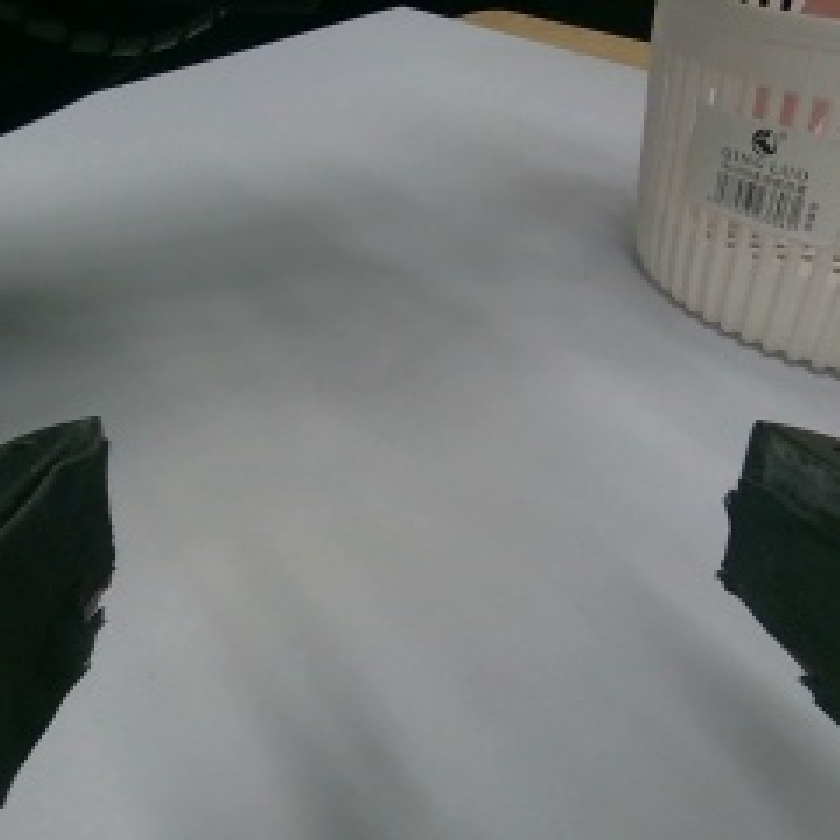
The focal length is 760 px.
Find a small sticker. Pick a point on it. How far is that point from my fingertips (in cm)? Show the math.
Where the fingertips would meet: at (402, 463), depth ≈ 11.2 cm
Small sticker: at (771, 173), depth ≈ 21.1 cm
Ahead = object depth - fingertip depth = 21.1 - 11.2 = 9.9 cm
Right of the fingertips ≈ 11.1 cm
Down from the fingertips ≈ -7.5 cm
Straight-line distance = √(ahead² + right² + down²) = √(9.9² + 11.1² + (-7.5)²) = 16.7 cm
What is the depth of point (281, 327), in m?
0.289
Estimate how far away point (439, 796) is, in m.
0.154
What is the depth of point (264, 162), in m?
0.412
